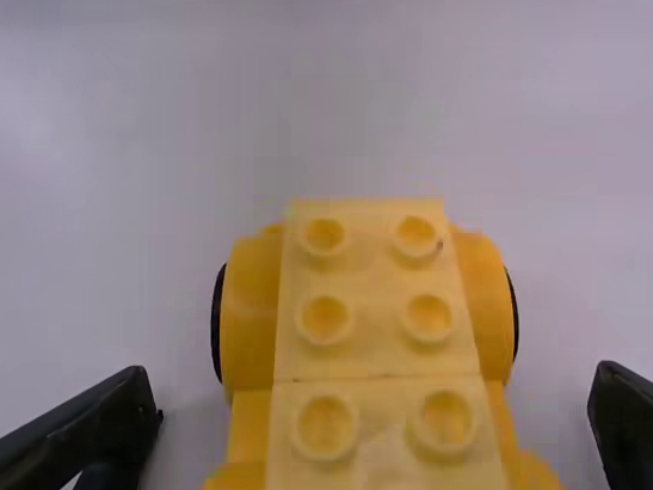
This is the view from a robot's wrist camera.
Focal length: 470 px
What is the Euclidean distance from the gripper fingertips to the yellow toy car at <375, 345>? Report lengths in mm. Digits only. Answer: 27
